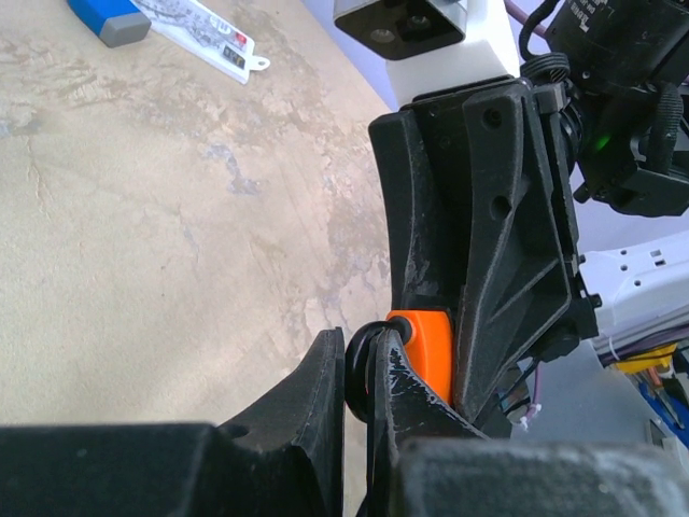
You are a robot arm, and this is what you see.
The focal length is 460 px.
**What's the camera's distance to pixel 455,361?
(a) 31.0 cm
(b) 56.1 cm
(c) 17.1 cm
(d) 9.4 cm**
c

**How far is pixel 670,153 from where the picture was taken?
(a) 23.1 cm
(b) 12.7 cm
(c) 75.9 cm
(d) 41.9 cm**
a

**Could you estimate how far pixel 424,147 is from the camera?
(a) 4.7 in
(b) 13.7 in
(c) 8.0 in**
c

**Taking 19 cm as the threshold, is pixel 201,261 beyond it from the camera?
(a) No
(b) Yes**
b

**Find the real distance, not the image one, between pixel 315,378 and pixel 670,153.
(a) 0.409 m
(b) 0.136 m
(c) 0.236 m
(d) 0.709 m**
c

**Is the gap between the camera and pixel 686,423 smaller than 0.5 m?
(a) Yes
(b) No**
b

